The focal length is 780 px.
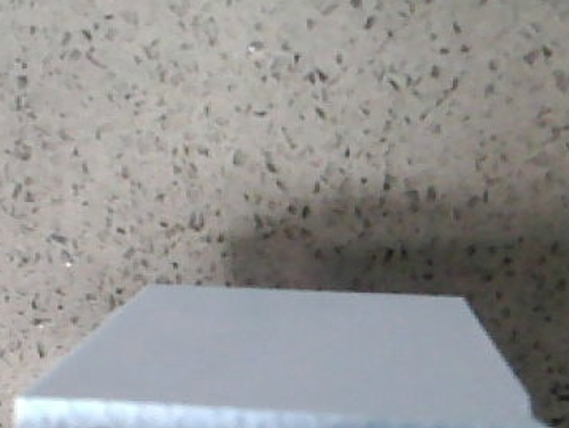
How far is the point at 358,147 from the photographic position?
6.47 inches

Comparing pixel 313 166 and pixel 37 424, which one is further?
pixel 313 166

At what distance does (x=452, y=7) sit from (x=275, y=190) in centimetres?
5.1

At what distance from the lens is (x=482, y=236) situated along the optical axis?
16.0 centimetres

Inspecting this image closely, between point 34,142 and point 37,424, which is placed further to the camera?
point 34,142

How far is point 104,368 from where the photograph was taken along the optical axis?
9.9 centimetres

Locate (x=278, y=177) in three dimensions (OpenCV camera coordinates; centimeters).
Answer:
(-0.1, -0.8, 16.7)

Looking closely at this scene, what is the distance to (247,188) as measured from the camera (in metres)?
0.169

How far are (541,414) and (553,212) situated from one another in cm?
4.1

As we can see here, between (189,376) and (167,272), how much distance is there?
7.7cm

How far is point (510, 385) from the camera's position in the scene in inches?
3.71

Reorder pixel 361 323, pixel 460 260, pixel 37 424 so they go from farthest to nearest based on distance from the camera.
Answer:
pixel 460 260 → pixel 361 323 → pixel 37 424

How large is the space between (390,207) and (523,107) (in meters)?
0.033

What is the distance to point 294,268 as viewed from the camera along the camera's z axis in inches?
6.57

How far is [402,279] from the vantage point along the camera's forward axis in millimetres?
163

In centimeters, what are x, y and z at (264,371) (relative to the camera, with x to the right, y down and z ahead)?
(-0.3, 2.0, 9.8)

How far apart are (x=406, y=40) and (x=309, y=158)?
3.1cm

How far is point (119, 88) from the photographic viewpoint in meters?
0.174

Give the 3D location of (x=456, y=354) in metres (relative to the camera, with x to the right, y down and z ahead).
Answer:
(0.023, 0.019, 0.105)

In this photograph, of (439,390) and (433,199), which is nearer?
(439,390)

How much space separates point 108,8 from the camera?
6.85 inches

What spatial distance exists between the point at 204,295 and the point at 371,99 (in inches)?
2.20

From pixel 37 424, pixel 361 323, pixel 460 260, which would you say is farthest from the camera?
pixel 460 260
